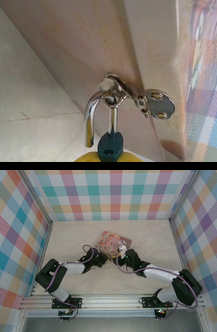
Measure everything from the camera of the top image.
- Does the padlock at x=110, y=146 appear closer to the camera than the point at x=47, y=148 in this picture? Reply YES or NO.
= YES
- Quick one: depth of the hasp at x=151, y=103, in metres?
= 0.085
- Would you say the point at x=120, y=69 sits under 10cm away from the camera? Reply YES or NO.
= YES
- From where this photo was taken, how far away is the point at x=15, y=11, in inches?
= 3.6
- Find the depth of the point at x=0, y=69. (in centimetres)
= 10.3
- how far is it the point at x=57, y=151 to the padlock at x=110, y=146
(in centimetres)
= 8.1
